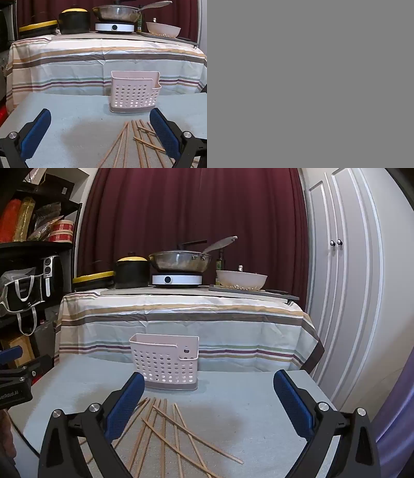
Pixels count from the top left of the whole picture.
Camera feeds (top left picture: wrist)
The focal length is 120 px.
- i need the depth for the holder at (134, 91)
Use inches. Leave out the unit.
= 15.6
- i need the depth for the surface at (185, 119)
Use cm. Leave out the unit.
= 37.8
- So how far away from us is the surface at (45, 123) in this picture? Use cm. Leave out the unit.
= 9.2
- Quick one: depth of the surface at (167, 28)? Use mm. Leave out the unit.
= 547
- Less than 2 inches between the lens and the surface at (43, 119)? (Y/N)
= N.
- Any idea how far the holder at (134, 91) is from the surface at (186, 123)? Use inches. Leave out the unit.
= 9.9
